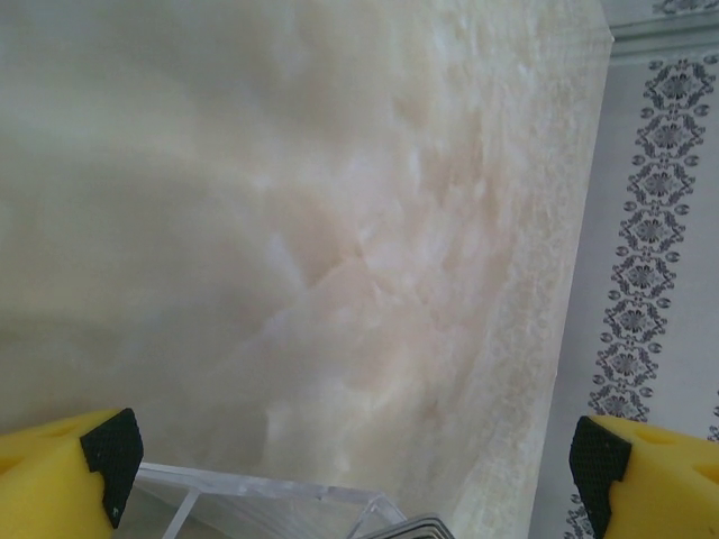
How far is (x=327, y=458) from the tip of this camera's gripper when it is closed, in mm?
92

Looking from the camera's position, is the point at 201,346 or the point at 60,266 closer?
the point at 60,266

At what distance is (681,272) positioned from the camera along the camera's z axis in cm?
54.7

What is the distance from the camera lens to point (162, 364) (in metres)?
0.110

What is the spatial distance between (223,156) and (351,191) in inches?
2.22

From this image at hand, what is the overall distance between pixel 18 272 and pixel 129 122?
0.037 metres

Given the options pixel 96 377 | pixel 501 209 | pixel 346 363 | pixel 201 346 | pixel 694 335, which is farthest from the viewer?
pixel 694 335

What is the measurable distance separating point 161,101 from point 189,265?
39mm

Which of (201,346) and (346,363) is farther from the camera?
(346,363)

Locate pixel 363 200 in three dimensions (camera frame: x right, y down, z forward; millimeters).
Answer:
(4, -27, 167)

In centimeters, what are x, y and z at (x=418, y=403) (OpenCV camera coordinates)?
(3.6, 7.0, 23.8)

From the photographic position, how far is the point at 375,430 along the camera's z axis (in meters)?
0.204

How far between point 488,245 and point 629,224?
408 millimetres

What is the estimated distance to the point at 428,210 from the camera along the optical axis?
0.690 ft

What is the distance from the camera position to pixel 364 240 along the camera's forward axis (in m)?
0.172

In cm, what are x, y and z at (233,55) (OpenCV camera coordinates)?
(-3.0, -5.5, 11.1)

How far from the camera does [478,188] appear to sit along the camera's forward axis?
25.6cm

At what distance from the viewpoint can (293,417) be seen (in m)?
0.155

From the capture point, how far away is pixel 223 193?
0.381ft

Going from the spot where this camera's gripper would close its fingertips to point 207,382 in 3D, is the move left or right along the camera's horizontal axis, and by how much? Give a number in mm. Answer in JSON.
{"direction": "left", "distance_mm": 41}

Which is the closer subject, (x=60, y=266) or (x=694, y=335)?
(x=60, y=266)

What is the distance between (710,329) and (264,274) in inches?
24.21

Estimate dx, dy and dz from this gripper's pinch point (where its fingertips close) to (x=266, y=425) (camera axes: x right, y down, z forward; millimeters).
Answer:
(-29, 15, 51)

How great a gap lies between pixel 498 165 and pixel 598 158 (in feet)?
1.359

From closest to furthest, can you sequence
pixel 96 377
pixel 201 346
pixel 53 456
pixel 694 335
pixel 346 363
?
pixel 53 456 < pixel 96 377 < pixel 201 346 < pixel 346 363 < pixel 694 335

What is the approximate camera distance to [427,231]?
8.38 inches

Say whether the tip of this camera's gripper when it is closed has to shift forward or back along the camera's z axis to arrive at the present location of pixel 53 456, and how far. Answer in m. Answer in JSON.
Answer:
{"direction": "back", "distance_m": 0.025}
